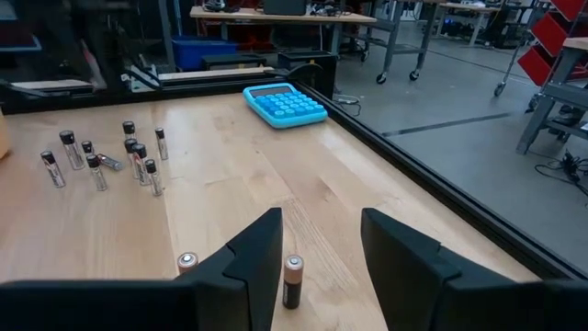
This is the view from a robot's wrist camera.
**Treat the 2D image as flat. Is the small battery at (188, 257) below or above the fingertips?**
below

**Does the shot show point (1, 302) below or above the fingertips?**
below

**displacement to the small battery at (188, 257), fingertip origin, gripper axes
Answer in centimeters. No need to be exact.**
left by 9, down by 8, forward by 8

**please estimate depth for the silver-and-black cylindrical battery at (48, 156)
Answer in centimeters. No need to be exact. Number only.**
32

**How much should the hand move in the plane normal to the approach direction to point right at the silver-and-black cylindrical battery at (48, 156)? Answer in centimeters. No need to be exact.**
left by 28, down by 5

